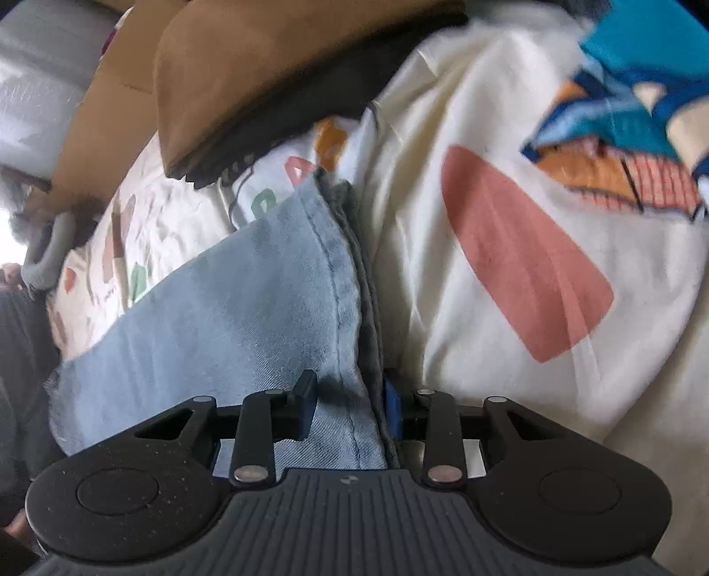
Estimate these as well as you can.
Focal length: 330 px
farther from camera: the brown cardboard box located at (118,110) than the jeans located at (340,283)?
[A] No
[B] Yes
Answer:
[B] Yes
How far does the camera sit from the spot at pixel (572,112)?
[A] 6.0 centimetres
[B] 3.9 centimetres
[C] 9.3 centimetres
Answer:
[C] 9.3 centimetres
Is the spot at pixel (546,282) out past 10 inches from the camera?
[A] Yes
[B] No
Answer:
[B] No
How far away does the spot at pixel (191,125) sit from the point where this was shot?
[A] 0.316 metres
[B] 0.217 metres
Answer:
[B] 0.217 metres
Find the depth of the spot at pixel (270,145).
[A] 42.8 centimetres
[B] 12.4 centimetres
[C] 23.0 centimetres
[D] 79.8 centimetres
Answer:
[C] 23.0 centimetres
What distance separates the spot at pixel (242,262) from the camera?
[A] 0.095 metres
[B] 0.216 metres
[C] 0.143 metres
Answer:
[B] 0.216 metres
